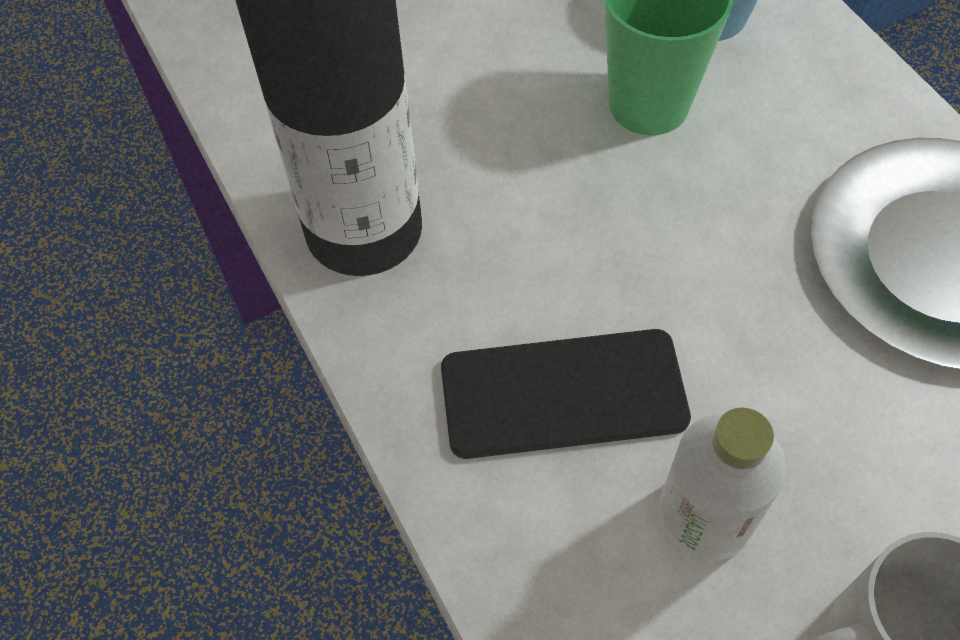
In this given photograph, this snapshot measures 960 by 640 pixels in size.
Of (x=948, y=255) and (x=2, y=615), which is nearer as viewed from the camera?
(x=948, y=255)

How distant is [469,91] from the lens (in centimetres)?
84.3

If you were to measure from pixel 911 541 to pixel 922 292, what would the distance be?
230 millimetres

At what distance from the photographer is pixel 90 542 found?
56.73 inches

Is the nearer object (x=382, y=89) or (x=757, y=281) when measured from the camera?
(x=382, y=89)

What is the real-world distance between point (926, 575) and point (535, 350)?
0.278m

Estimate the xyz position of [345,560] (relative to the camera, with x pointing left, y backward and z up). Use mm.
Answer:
(183, -1420, -328)

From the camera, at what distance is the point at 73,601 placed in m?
1.400

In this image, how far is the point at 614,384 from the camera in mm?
698

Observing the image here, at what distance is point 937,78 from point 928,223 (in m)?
1.225

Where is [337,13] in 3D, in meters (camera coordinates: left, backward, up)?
(0.075, -0.551, 0.162)

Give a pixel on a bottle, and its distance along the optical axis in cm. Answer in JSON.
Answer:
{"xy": [721, 484], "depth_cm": 56.3}

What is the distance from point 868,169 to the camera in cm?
77.9

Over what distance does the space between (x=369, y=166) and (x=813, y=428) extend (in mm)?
336

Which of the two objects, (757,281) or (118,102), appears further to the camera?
(118,102)

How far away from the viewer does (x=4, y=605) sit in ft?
4.591

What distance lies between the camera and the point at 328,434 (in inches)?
59.65

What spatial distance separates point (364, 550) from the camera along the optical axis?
1426 millimetres
